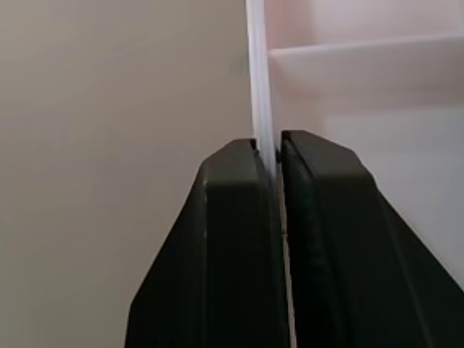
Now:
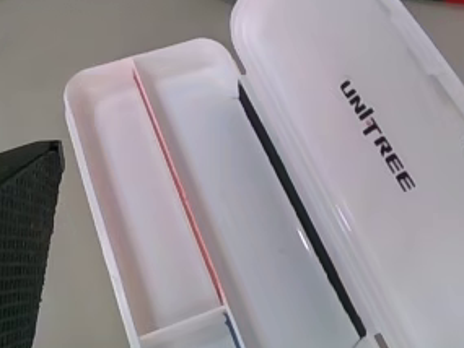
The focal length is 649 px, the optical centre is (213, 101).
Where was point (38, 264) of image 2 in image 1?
on the gripper
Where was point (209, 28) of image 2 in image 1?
out of view
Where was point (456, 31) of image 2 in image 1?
out of view
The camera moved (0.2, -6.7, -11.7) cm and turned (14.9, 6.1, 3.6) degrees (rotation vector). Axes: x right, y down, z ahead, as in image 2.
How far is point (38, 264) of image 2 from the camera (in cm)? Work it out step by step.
Match in image 1: it moves with the camera, so can't triangulate
Estimated depth ~ 9.0 cm
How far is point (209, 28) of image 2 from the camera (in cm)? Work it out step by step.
Match in image 1: out of view, so can't triangulate
Estimated depth ~ 37.3 cm
